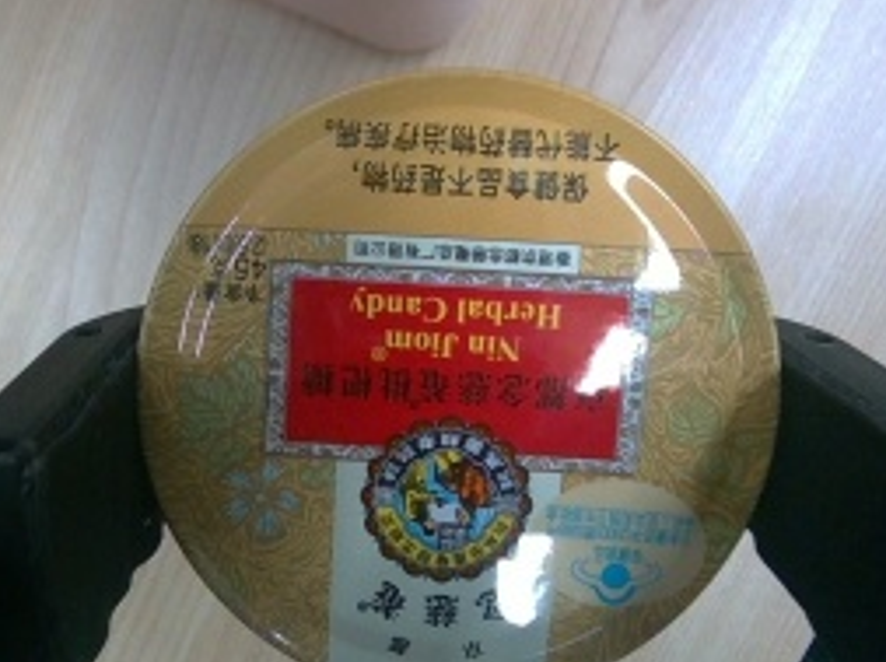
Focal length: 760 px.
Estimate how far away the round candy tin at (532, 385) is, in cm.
8.3
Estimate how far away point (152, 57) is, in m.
0.23
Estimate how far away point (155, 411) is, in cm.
8.5
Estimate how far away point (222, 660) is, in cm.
24.9
